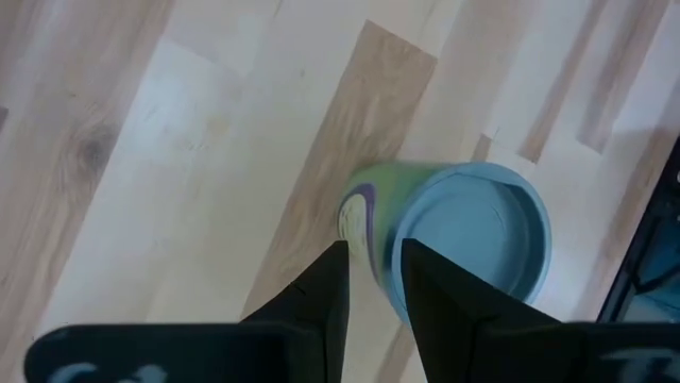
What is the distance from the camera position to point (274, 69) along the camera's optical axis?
6.93 inches

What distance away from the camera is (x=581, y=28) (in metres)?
0.214

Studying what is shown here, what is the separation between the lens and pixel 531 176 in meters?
0.217

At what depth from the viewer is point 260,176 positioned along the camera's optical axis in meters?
0.180

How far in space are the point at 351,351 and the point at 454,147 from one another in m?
0.135

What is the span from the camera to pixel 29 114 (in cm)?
15.4

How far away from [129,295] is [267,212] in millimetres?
80

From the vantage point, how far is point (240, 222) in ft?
0.592

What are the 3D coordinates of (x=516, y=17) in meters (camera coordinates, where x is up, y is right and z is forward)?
(0.106, 0.104, 0.203)

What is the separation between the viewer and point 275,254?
0.612 feet

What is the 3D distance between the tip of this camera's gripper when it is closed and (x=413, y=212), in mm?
20

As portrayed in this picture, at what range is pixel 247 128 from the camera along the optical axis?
17.6cm

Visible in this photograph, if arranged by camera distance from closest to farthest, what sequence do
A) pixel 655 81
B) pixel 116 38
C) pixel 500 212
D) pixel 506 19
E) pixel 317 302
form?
pixel 317 302 < pixel 500 212 < pixel 116 38 < pixel 506 19 < pixel 655 81

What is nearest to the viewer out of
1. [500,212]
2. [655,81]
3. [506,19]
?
[500,212]

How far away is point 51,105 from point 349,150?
0.465ft

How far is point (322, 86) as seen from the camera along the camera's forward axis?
18.2cm

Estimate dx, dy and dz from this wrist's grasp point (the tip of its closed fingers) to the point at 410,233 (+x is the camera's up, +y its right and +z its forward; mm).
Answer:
(6, 13, 10)

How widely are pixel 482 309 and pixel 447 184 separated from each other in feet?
0.209

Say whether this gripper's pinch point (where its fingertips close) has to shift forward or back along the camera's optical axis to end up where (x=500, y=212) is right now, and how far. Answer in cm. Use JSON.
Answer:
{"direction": "forward", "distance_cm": 2.0}

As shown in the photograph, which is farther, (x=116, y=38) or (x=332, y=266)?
(x=116, y=38)

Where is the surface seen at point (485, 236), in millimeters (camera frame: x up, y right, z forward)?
(-16, 54, 130)

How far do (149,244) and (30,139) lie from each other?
0.228 ft

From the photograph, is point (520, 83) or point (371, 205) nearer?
point (371, 205)

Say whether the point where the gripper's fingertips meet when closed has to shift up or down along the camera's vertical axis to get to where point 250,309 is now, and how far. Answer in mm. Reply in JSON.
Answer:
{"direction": "down", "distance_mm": 43}

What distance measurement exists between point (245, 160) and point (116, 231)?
0.072 metres

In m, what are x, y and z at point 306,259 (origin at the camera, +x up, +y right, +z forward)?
(-0.035, -0.020, 0.191)

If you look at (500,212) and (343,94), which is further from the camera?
(343,94)
